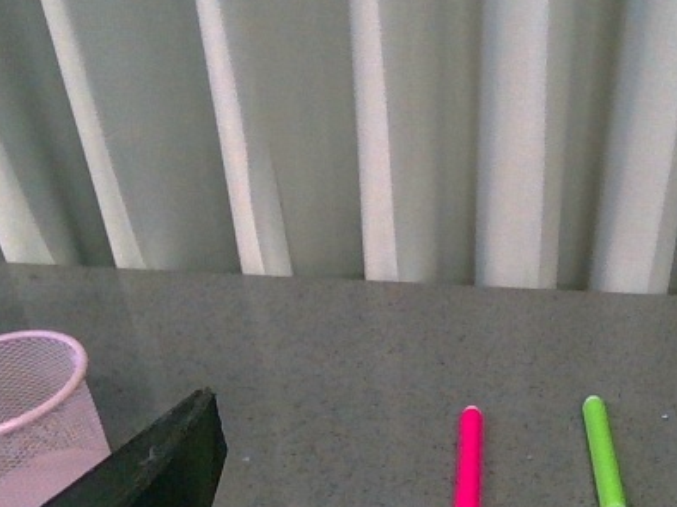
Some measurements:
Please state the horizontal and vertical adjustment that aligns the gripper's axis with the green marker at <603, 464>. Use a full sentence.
Aligning the claw with the green marker at <603, 464> in the gripper's own frame takes 10.0 cm to the right and 26.5 cm down.

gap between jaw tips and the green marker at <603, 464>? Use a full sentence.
From the fingertips, the distance to the green marker at <603, 464> comes to 37.0 cm.

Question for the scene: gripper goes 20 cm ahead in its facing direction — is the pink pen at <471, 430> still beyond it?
yes

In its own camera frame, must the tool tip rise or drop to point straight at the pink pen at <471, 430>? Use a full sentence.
To aim directly at the pink pen at <471, 430>, the end effector must shift, in its own camera frame, down.

